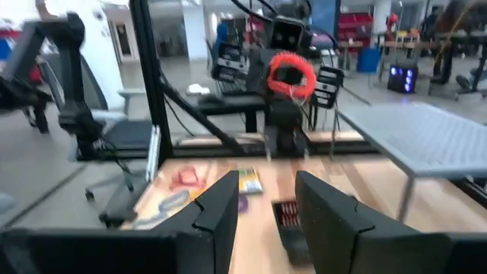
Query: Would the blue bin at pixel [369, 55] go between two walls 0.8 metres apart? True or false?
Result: true
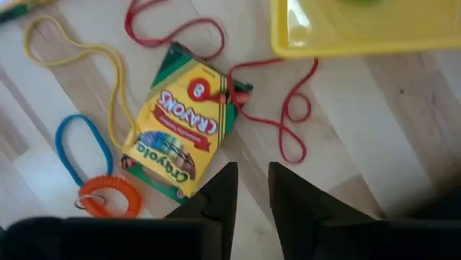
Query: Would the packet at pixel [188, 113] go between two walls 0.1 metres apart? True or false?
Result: true
